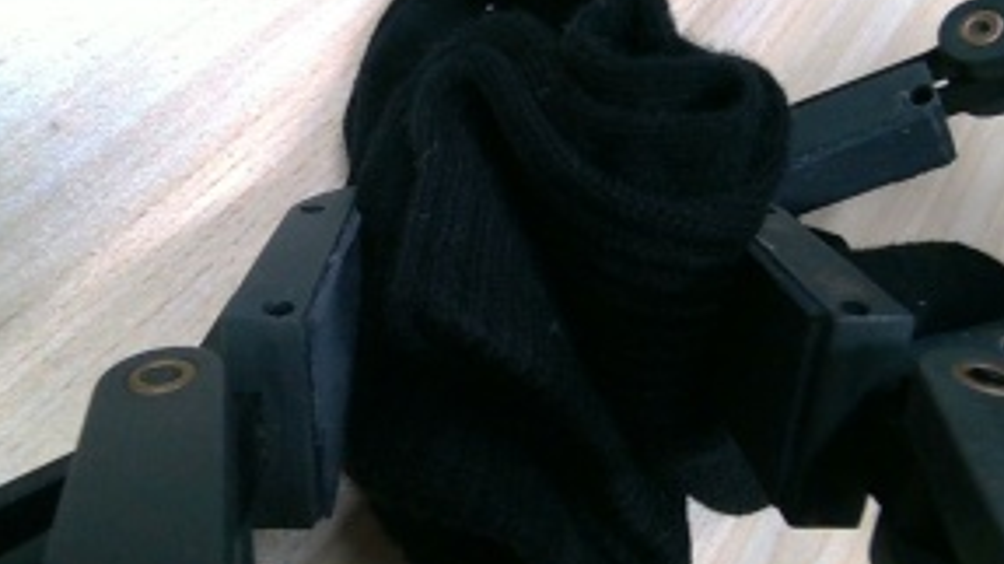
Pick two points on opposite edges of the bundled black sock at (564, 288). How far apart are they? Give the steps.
True size ≈ 4.0 cm
Edges: (368, 275), (727, 300)
Size in pixels = √((727 - 368)² + (300 - 275)²) = 360 px
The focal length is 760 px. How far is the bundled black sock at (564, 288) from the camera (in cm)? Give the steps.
Depth = focal length × true size / size in pixels = 760 × 4.0 / 360 = 8.4 cm
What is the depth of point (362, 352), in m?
0.09
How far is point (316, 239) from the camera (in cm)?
8.3
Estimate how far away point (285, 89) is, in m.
0.11
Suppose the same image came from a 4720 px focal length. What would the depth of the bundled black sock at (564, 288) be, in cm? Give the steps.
Depth = focal length × true size / size in pixels = 4720 × 4.0 / 360 = 52.4 cm
